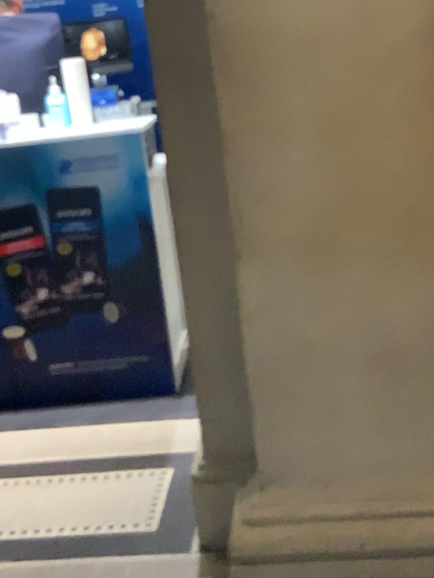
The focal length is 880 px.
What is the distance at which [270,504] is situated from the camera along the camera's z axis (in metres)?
2.31

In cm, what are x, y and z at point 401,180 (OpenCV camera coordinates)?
(43, -25, 204)

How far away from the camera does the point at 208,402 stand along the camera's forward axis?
2.50m

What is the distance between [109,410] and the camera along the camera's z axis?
360 centimetres

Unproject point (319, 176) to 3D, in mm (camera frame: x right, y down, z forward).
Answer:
(239, -263, 2062)

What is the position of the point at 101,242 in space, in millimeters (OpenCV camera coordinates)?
(-458, -185, 3519)

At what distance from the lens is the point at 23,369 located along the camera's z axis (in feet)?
12.1

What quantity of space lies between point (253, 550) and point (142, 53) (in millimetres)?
1323

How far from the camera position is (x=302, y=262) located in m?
2.13

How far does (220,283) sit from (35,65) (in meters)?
1.78

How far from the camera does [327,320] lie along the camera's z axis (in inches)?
85.2

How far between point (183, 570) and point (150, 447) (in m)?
0.78

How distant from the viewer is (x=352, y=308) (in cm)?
215

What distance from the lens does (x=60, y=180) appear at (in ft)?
11.3

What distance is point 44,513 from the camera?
9.57 ft
